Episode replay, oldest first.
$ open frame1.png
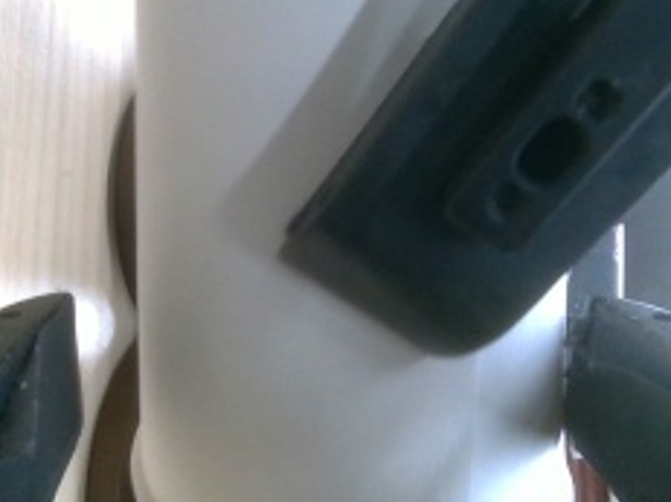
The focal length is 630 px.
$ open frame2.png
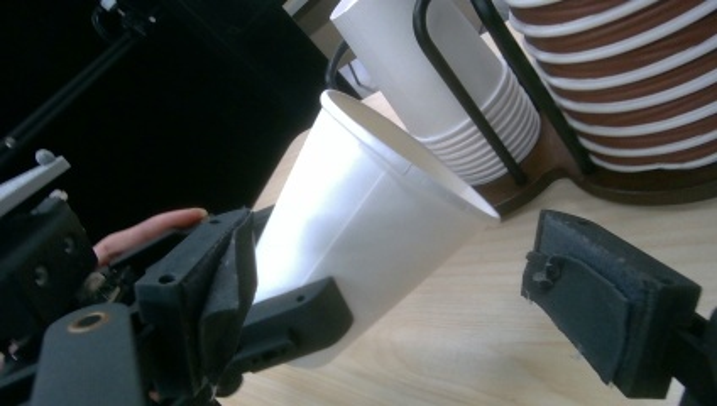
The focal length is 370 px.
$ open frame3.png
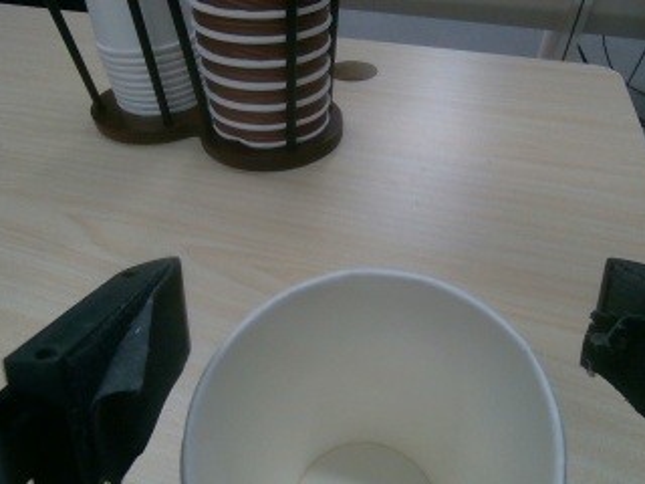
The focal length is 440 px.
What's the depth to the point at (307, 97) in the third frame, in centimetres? Somewhere near 28.7 centimeters.
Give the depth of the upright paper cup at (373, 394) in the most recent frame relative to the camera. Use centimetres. I'd say 14.5 centimeters.
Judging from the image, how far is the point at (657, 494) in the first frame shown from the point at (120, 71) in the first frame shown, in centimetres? 19.9 centimeters or so.
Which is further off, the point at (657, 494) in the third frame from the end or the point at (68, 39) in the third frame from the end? Looks like the point at (68, 39) in the third frame from the end.
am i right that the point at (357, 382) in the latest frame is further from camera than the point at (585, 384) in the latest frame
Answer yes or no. No
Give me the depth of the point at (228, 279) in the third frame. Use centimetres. Depth: 23.5 centimeters.
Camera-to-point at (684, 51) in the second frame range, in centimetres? 12.5 centimeters or so.
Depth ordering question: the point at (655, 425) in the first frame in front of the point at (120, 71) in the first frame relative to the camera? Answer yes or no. Yes
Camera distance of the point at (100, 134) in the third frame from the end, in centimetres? Roughly 20.2 centimeters.
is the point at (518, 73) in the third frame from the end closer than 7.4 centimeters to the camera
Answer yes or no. Yes
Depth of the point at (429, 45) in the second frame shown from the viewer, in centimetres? Depth: 17.4 centimeters.
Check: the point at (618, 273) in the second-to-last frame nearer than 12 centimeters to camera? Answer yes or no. Yes
